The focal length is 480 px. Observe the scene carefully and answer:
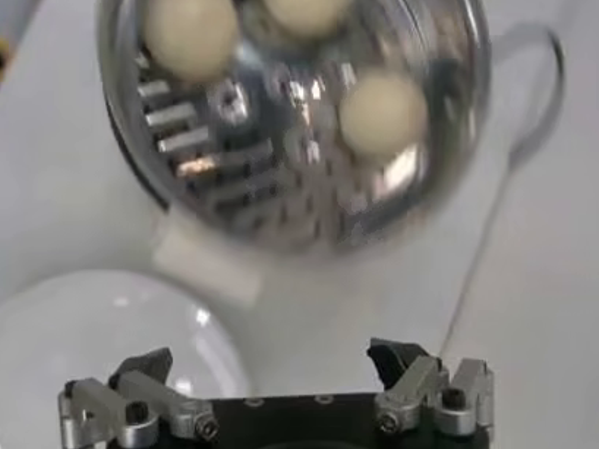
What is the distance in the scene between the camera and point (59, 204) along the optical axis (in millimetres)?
483

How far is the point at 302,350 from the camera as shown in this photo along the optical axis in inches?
22.53

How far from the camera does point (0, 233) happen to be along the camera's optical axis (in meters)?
0.461

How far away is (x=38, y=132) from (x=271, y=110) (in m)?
0.255

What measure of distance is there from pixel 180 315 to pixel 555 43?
1.978ft

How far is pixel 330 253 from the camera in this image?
1.174 feet

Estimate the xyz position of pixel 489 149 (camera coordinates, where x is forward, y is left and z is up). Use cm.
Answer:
(66.8, -24.8, 9.7)

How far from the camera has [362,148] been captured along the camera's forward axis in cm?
42.8

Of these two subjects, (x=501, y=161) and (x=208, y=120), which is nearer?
(x=208, y=120)

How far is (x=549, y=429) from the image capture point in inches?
26.58

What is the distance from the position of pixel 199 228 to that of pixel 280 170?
0.105 metres

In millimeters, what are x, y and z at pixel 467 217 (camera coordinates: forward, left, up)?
(659, -218, 9)

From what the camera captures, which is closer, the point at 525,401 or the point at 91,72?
the point at 91,72

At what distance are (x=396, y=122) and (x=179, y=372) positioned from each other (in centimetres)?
33.8

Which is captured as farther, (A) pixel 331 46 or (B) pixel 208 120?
(A) pixel 331 46

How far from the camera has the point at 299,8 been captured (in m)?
0.393

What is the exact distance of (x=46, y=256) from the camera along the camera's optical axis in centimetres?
47.5

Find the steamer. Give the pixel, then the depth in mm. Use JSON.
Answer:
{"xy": [441, 106], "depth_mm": 431}
